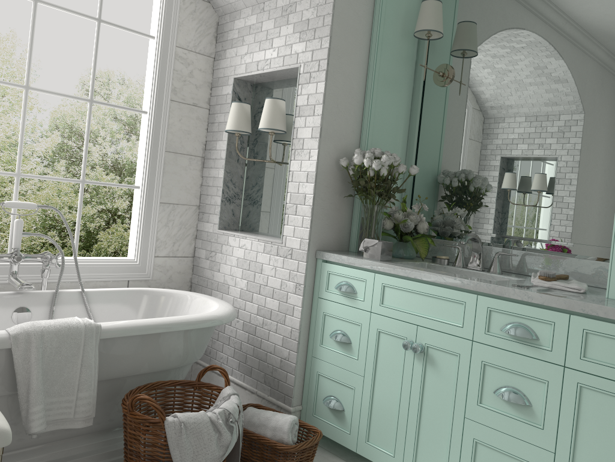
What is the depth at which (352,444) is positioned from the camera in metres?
2.89

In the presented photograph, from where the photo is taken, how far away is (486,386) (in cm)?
237

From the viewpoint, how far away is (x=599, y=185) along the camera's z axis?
9.03 ft

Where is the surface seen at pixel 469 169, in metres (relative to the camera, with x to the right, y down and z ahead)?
(1.00, -0.24, 3.29)

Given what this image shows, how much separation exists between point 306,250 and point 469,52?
161 cm

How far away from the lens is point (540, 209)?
296cm

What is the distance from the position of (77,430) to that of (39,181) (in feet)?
20.7

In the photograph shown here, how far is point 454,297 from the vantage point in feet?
8.23

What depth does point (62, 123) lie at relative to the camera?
8.14 m

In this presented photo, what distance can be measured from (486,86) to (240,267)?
195cm

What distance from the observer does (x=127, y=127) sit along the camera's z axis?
8.85 m

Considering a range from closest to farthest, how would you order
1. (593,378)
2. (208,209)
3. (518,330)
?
(593,378)
(518,330)
(208,209)

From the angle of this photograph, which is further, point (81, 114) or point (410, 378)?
point (81, 114)

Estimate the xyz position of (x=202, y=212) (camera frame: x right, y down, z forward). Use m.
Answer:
(-0.78, 0.03, 3.97)

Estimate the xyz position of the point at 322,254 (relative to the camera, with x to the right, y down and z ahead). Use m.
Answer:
(0.09, 0.27, 3.14)

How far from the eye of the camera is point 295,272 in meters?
3.20

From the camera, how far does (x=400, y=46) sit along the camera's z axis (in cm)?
349

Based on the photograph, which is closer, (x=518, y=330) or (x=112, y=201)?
(x=518, y=330)

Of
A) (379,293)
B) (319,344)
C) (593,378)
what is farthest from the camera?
(319,344)

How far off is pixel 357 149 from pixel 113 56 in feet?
22.2

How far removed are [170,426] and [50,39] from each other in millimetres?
7475

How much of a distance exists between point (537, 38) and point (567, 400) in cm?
198
